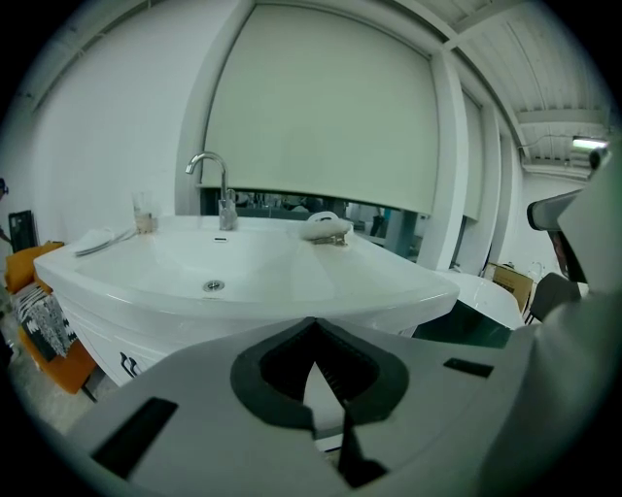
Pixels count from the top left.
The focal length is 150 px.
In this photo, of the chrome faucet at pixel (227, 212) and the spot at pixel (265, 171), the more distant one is the spot at pixel (265, 171).
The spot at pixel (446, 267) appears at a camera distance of 0.944 meters.
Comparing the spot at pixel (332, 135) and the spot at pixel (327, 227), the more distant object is the spot at pixel (332, 135).
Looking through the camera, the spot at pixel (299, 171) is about 0.701 meters away.
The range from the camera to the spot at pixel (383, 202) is 0.843 meters.
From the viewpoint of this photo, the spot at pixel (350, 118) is 0.652 meters away.
